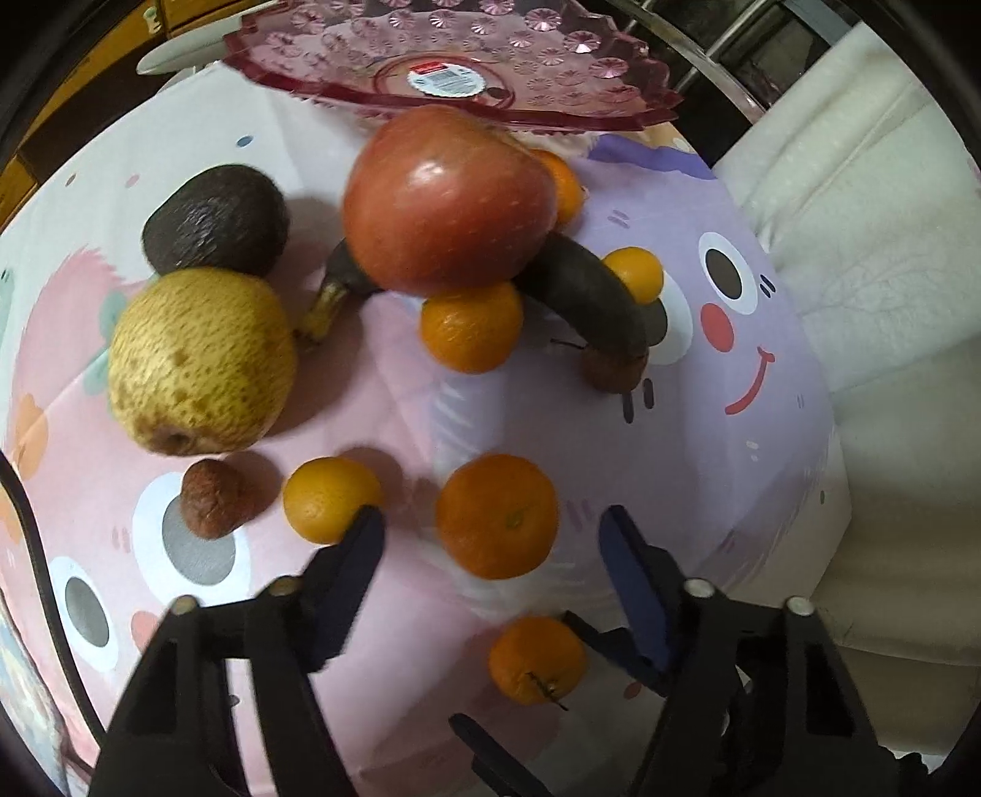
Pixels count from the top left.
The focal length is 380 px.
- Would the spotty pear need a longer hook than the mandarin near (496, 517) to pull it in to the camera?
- No.
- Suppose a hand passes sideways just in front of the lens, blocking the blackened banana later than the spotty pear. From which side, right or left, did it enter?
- Left.
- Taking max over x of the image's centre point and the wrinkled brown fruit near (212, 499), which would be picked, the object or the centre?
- The centre.
